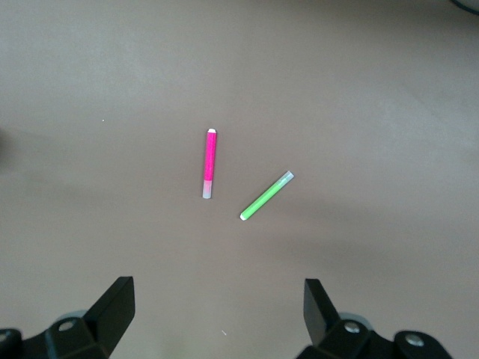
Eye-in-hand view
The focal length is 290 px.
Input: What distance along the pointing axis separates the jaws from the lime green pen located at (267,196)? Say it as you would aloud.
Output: forty centimetres
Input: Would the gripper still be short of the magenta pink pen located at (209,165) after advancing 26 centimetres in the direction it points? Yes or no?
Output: yes
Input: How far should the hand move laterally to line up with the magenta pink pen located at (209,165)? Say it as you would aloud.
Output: left by four centimetres
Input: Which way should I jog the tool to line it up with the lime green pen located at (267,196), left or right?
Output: right
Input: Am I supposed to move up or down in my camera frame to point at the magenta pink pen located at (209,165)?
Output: up
